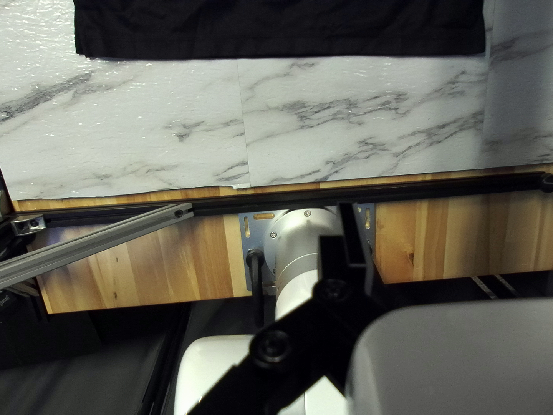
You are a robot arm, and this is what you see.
lens-to-surface at (116, 292) distance: 0.597 m.
the surface at (153, 288) camera range: 0.595 m.
range to the surface at (20, 193): 0.535 m.
distance from the surface at (483, 63) to the surface at (205, 102): 0.344 m.
the surface at (483, 63) distance from viewpoint: 0.485 m.
depth of the surface at (533, 208): 0.553 m.
straight-line distance the surface at (116, 292) to the surface at (533, 208): 0.609 m.
the surface at (205, 102) z-depth: 0.498 m.
